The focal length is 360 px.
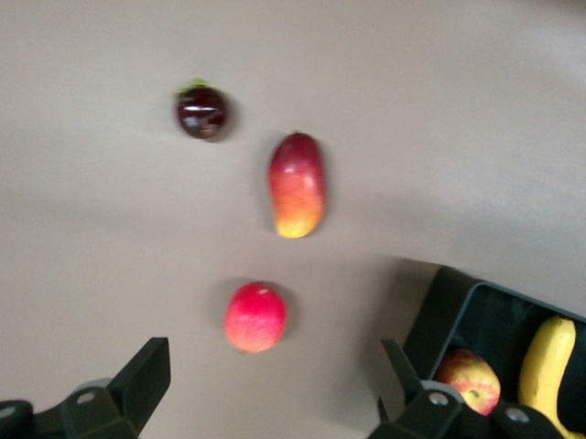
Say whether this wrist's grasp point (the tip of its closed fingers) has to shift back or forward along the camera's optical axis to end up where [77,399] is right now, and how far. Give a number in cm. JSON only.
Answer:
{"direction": "back", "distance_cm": 6.1}

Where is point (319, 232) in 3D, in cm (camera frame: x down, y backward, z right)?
(1.2, -45.8, 3.0)

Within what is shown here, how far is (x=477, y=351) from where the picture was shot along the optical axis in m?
0.48

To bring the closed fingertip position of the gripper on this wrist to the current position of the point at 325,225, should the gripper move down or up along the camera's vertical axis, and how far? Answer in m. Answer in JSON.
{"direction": "up", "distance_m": 0.060}

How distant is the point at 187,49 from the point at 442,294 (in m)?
0.42

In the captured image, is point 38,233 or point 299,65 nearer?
point 299,65

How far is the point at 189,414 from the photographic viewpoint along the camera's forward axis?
49.8 cm

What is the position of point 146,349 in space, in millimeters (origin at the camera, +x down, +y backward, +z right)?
(49, -136, -58)

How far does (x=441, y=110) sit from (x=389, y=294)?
0.797ft

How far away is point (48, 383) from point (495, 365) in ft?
2.05

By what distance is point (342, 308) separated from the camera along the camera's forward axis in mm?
472

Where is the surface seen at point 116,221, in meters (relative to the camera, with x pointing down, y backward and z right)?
(-0.002, -0.460, -0.234)

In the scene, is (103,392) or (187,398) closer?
(103,392)

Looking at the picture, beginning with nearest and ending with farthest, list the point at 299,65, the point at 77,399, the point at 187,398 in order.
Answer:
the point at 77,399
the point at 299,65
the point at 187,398

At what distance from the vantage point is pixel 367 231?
17.98 inches

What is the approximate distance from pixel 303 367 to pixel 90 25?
1.680 feet

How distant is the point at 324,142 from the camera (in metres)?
0.44

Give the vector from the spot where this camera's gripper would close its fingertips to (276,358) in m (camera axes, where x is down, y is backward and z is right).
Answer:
(0.123, -0.319, -0.016)

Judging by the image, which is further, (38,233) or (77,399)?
(38,233)

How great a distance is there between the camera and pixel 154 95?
437 mm

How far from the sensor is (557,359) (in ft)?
1.43

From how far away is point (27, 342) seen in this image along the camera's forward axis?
0.49 metres

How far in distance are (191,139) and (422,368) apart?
0.39 metres

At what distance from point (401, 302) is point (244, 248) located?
219 mm

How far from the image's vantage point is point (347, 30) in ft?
1.39

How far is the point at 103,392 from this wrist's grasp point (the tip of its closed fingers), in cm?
7.5

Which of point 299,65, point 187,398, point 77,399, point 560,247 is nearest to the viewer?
point 77,399
